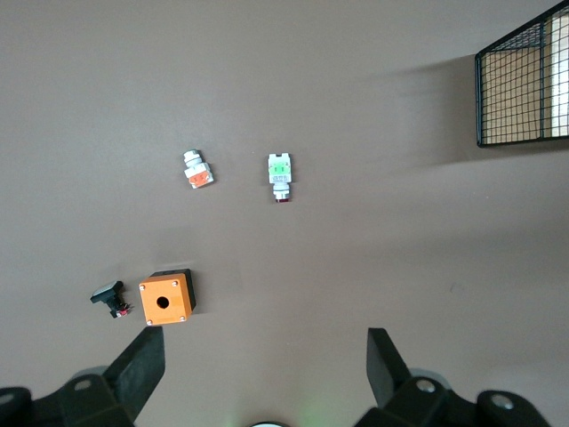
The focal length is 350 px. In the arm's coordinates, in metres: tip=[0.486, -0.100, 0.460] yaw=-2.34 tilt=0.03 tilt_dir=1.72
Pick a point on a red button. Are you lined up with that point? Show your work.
Red button: pixel (280, 172)
Spot straight below the gripper: (286, 223)
Offset right in the picture ≈ -0.007 m
Offset up in the picture ≈ 0.091 m
Picture right, in the arm's axes = (cos(yaw), sin(yaw)) = (cos(-2.34), sin(-2.34)) = (-0.696, -0.718)
Picture up, in the arm's axes = (-sin(yaw), cos(yaw)) = (0.718, -0.696)
Move = offset right * picture right + offset up * picture up = -0.007 * (-0.696, -0.718) + 0.091 * (0.718, -0.696) = (0.070, -0.058) m
Goal = tip + move = (0.486, -0.100) + (0.070, -0.058) = (0.556, -0.158) m
Distance to move = sqrt(0.070^2 + (-0.058)^2) = 0.091 m
Lined up (within 0.02 m)? 0.091 >= 0.02, so no
